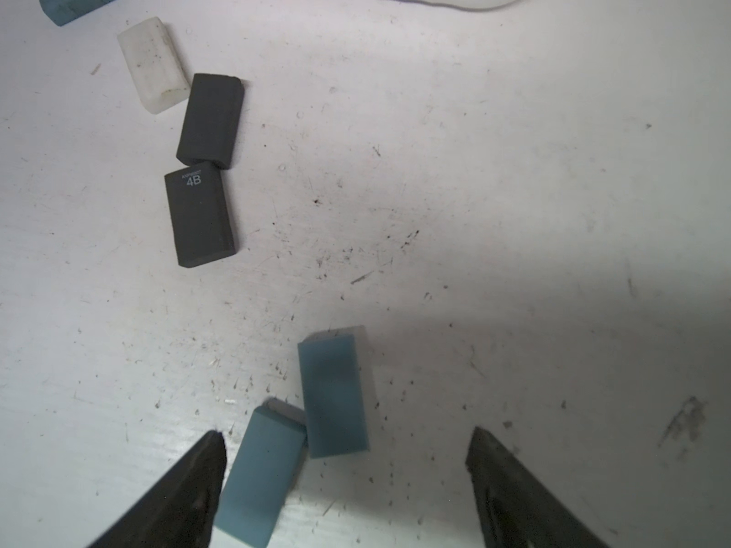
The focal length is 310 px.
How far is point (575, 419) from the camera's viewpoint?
0.139 metres

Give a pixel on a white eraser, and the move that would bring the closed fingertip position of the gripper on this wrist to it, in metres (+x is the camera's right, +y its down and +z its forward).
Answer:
(152, 65), offset (-0.107, -0.153, 0.059)

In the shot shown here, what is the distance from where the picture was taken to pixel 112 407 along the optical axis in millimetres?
138

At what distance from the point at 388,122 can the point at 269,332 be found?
11.6 centimetres

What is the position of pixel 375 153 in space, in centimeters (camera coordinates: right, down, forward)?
(0.5, -5.8, 15.8)

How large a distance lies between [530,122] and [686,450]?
0.150 m

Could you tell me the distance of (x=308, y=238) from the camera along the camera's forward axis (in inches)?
5.95

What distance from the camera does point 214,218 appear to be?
0.142 meters

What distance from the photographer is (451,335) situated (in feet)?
0.473

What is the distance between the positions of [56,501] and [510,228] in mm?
241

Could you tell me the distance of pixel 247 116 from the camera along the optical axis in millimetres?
161

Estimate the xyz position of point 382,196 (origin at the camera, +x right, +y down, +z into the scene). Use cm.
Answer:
(0.8, -3.6, 15.4)

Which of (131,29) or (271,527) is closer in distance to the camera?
(271,527)

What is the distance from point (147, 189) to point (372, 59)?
137mm

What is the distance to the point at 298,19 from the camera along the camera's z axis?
0.171 metres

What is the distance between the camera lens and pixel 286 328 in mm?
144

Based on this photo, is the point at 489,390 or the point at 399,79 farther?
the point at 399,79
